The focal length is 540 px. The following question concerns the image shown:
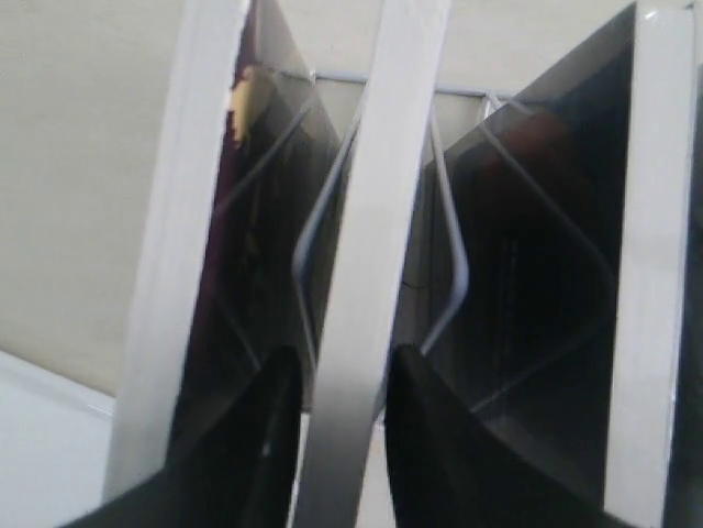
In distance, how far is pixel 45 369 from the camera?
314 millimetres

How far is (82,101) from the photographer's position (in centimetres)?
31.8

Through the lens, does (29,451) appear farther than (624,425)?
Yes

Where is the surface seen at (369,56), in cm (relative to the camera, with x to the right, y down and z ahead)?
(1.1, -10.5, 31.1)

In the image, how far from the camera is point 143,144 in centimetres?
31.6

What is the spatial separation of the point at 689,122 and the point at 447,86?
22.5 cm

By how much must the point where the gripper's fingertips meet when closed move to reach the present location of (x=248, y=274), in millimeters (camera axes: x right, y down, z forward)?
(-24, -24, 9)

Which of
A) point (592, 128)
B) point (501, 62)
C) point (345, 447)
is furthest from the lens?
point (501, 62)

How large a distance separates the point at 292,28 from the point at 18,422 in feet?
0.906

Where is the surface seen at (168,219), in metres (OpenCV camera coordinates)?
(-0.032, -0.004, 0.097)

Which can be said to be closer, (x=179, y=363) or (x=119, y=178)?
(x=179, y=363)

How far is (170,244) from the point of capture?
9.7 centimetres

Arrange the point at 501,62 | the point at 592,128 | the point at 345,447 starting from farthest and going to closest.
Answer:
1. the point at 501,62
2. the point at 592,128
3. the point at 345,447

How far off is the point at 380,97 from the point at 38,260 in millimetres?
298

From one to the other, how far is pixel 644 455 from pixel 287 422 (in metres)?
0.060

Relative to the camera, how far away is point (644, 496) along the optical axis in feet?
0.300

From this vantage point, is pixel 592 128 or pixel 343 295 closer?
pixel 343 295

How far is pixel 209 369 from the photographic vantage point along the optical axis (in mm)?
111

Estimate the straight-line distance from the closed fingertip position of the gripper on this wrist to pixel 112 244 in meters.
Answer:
0.241

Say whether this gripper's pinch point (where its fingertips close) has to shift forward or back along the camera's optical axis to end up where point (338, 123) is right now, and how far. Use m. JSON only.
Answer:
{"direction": "forward", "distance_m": 0.190}

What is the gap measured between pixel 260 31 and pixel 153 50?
239 mm

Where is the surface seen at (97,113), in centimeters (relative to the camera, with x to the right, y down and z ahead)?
(-14.7, -7.4, 31.8)

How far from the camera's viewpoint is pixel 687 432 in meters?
0.094

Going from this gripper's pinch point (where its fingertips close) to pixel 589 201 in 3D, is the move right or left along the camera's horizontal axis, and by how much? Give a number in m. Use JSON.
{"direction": "right", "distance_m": 0.048}

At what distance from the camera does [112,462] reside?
0.319ft

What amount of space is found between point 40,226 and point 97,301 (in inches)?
2.19

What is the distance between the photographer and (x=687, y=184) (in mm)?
92
